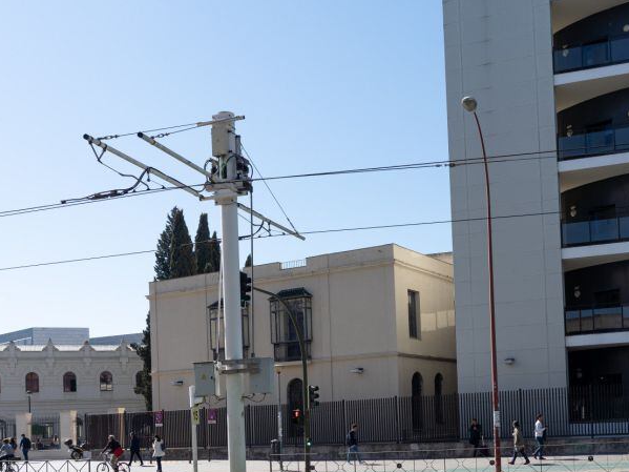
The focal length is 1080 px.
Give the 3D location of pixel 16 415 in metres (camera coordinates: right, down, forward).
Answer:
(-20.12, 12.13, 76.16)

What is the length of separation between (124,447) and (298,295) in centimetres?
1234

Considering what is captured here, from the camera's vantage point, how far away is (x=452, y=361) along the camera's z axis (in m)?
52.7

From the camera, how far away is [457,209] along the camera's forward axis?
1691 inches

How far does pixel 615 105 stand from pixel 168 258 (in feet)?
118

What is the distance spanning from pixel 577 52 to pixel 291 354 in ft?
62.1

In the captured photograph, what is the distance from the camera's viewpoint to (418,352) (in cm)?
4928

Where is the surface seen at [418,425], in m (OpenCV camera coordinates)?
(4.29, 7.78, 44.77)

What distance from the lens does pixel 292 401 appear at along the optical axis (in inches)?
1972

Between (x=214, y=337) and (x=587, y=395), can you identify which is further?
(x=214, y=337)

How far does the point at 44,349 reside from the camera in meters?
81.5

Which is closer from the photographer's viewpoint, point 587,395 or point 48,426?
point 587,395

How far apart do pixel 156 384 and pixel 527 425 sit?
21609 mm

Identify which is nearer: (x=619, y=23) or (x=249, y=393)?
(x=249, y=393)

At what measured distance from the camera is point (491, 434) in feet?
135

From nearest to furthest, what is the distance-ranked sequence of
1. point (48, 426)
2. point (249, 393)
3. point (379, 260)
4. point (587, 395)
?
1. point (249, 393)
2. point (587, 395)
3. point (379, 260)
4. point (48, 426)

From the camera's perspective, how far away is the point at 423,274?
50923 mm

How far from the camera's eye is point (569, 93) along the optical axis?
42.6m

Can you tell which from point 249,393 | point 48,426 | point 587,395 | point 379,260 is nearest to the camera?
point 249,393

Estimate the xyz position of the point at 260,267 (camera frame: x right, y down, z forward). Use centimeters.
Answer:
(-251, 148, 5186)

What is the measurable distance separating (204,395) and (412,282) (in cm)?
2943

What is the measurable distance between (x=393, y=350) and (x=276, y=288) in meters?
7.13

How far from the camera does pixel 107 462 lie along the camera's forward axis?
39.4 m
